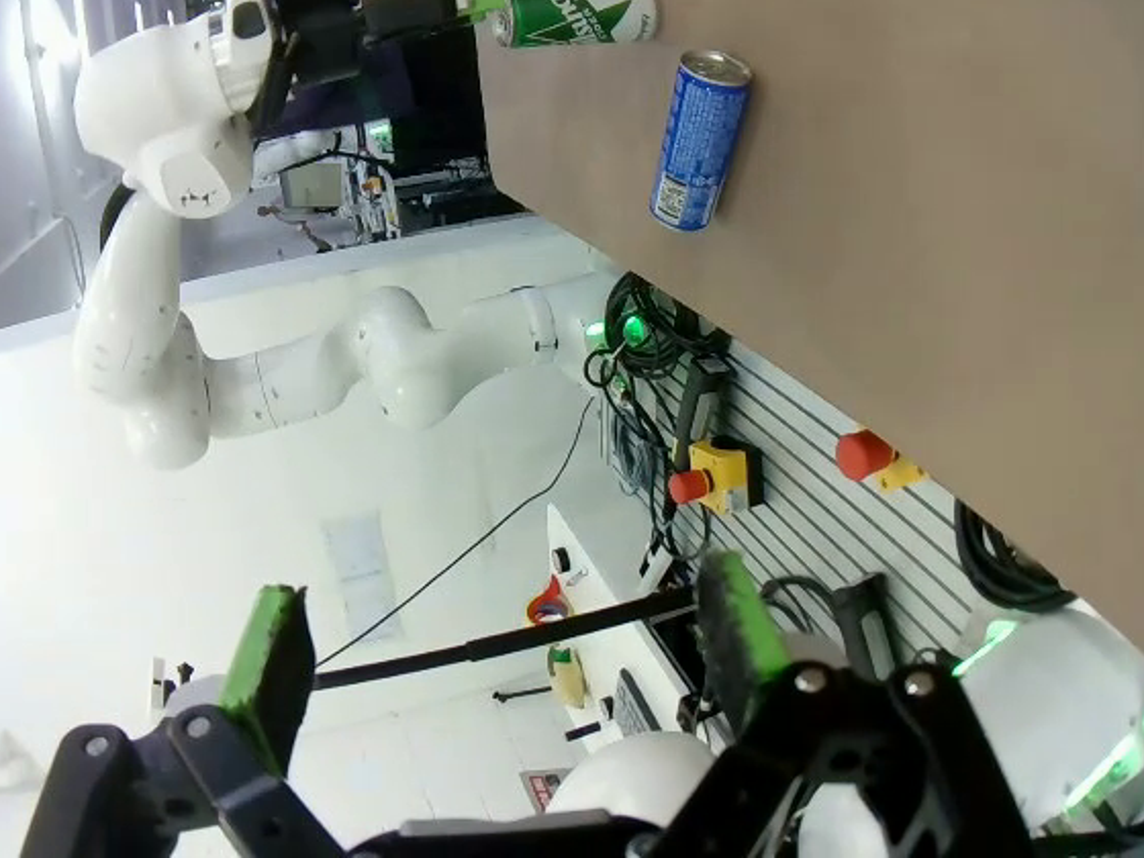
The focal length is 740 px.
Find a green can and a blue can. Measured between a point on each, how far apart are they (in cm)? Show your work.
Green can: pixel (568, 15), depth ≈ 53.2 cm
Blue can: pixel (697, 135), depth ≈ 48.9 cm
Offset across the image ≈ 14.4 cm
Depth offset = 53.2 − 48.9 = 4.3 cm
Straight-line distance = √(offset across the image² + depth offset²) = √(14.4² + 4.3²) = 15.0 cm
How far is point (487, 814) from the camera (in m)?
2.317
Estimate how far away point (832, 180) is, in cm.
42.5
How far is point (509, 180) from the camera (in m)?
1.044
